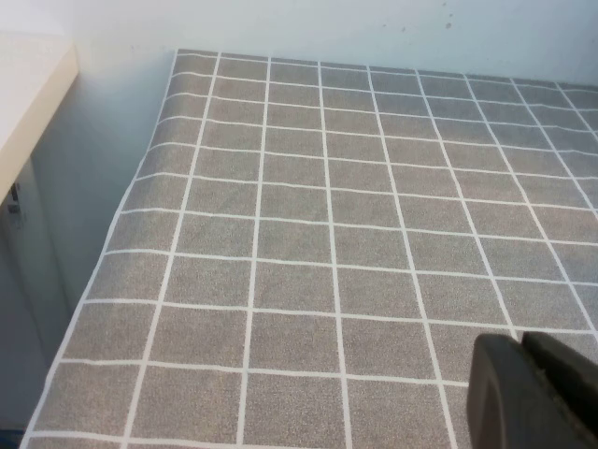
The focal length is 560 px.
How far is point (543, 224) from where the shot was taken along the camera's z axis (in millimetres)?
416

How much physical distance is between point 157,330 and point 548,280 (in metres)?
0.248

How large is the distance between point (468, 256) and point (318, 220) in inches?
4.19

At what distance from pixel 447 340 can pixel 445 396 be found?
0.038 m

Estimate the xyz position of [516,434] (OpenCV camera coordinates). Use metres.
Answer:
(0.029, 0.027, 0.075)

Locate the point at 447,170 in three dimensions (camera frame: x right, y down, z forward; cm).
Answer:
(12.5, -5.1, 46.6)

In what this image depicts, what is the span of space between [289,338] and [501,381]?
237 mm

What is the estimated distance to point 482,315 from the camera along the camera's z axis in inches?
13.49

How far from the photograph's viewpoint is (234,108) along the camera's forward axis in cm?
52.8

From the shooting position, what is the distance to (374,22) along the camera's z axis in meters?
0.564

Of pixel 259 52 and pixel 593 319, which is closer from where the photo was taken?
pixel 593 319

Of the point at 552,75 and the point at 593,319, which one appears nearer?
the point at 593,319

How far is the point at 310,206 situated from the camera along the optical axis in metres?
0.419

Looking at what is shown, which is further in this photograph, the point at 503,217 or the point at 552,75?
the point at 552,75

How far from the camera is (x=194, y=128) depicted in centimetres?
49.2

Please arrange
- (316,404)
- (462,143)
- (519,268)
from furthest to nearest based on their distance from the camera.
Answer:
(462,143)
(519,268)
(316,404)

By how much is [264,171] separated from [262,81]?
162mm

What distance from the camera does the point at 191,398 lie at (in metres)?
0.287

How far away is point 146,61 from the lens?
1.927 feet

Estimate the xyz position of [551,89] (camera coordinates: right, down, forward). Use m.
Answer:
(0.269, -0.150, 0.597)

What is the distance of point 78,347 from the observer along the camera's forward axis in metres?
0.306

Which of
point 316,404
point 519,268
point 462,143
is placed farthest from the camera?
point 462,143

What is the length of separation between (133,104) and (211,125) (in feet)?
0.537
